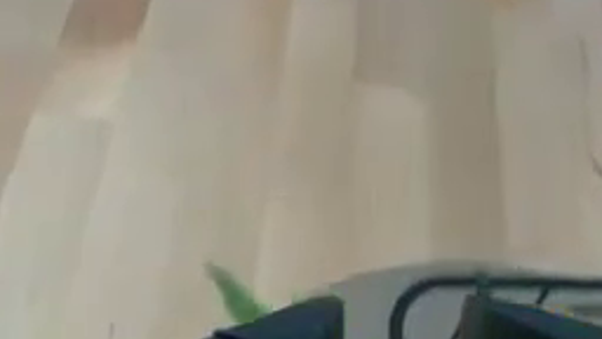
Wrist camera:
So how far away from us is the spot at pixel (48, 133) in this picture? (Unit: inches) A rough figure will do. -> I'd estimate 17 in.
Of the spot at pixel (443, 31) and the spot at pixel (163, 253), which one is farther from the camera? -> The spot at pixel (443, 31) is further away.
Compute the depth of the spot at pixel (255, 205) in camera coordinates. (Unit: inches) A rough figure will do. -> It's 17 in away.
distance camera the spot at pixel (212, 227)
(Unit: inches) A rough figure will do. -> Approximately 16 in.
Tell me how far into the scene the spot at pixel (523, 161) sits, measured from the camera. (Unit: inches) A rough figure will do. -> Roughly 19 in.
